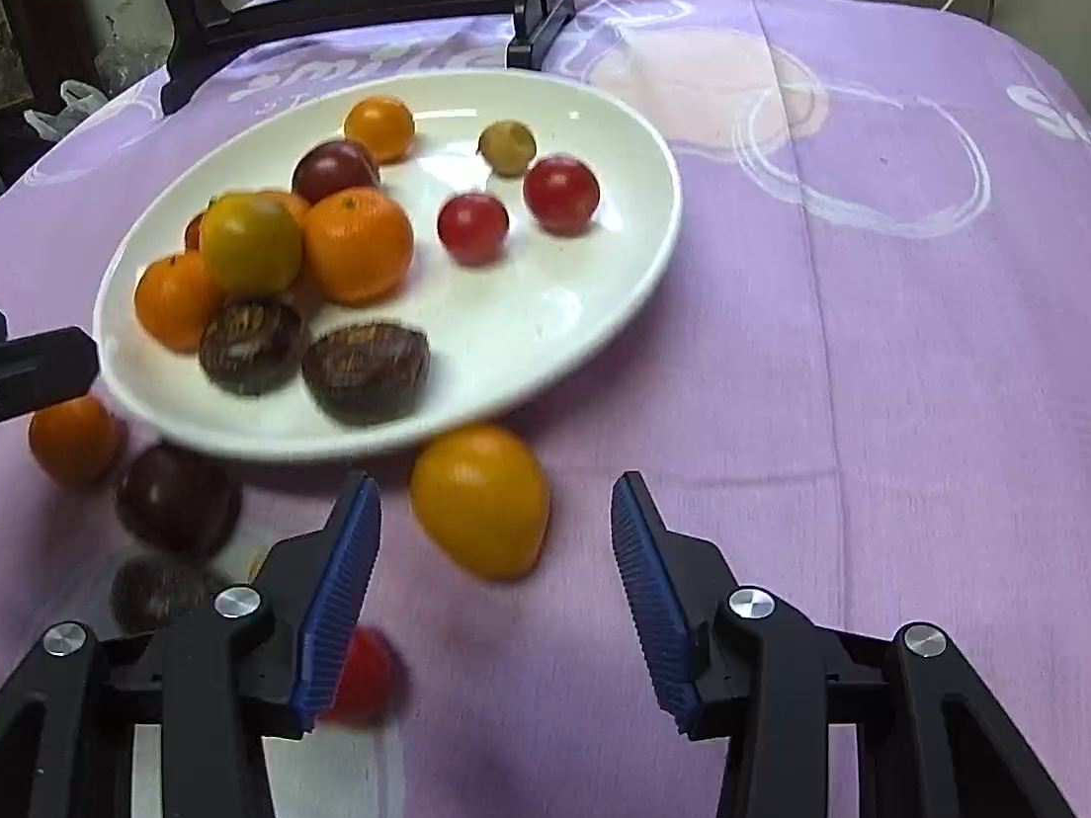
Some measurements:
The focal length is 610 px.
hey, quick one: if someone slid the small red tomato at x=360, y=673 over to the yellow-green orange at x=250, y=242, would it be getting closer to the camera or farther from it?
Farther
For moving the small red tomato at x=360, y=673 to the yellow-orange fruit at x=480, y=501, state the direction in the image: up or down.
Up
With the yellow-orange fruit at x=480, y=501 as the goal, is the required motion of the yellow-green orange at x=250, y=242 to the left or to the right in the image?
Right
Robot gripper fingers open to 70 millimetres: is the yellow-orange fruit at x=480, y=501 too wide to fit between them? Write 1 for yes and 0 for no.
0
